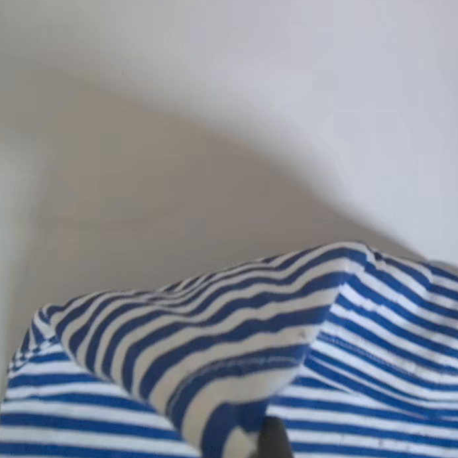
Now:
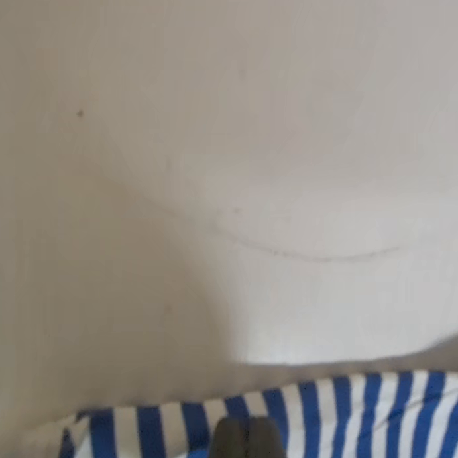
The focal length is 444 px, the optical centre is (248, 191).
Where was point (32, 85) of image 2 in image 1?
out of view
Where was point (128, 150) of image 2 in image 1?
out of view
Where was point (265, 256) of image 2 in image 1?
[77, 220]
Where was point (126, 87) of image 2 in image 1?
out of view
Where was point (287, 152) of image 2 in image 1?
[78, 160]
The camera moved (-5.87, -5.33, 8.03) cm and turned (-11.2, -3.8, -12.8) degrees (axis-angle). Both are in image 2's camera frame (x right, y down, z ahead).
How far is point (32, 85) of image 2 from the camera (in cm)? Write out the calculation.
Same point in image 1: out of view, so can't triangulate
Depth by eye ≈ 8.3 cm
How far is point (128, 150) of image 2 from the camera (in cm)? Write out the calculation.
Same point in image 1: out of view, so can't triangulate
Depth by eye ≈ 9.0 cm
